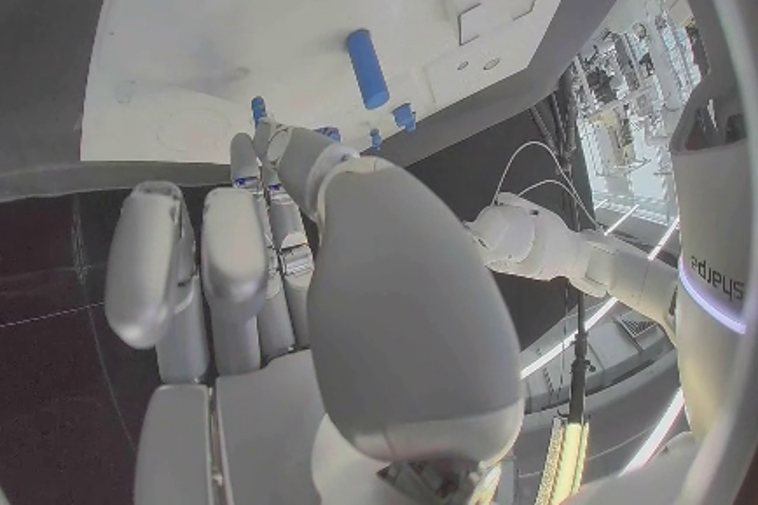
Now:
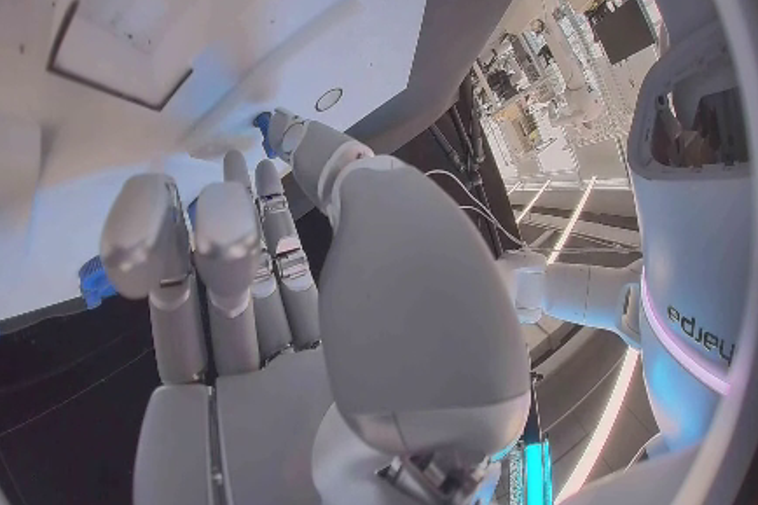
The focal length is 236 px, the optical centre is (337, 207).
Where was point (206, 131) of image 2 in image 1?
[441, 63]
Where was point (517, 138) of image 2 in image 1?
[611, 149]
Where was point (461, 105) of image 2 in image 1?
[560, 95]
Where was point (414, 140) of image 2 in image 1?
[515, 117]
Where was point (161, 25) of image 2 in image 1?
[482, 20]
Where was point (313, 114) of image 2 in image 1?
[479, 71]
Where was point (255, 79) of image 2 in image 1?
[473, 45]
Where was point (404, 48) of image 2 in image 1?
[532, 43]
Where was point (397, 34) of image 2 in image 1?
[531, 36]
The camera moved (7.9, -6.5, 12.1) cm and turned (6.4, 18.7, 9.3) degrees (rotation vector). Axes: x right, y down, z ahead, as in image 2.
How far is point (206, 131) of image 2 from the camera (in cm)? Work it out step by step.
In image 1: (441, 63)
Lens distortion: too large to triangulate
Depth by eye ≈ 10.8 cm
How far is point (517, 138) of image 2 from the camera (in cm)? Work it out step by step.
In image 1: (611, 149)
Lens distortion: too large to triangulate
Depth by eye ≈ 273.7 cm
